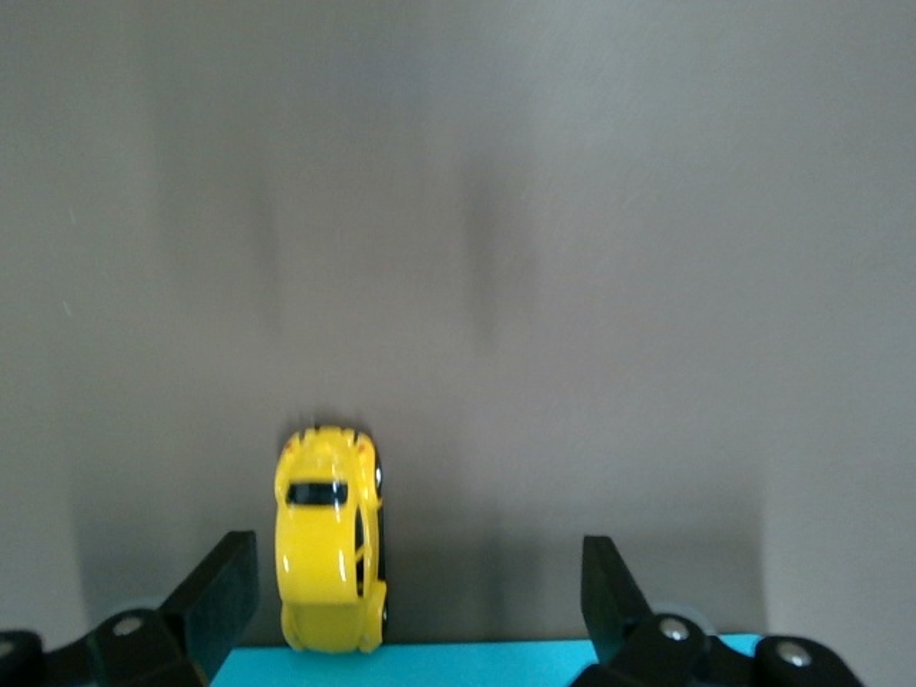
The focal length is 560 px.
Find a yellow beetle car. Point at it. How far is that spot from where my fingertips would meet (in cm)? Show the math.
Where the fingertips would meet: pixel (424, 547), depth ≈ 16.4 cm
Yellow beetle car: pixel (329, 551), depth ≈ 22.8 cm
Ahead = object depth − fingertip depth = 22.8 − 16.4 = 6.4 cm
Right of the fingertips ≈ -4.3 cm
Down from the fingertips ≈ 2.5 cm
Straight-line distance = √(ahead² + right² + down²) = √(6.4² + (-4.3)² + 2.5²) = 8.1 cm
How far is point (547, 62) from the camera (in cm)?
23.5
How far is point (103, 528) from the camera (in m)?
0.270
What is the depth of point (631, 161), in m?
0.240
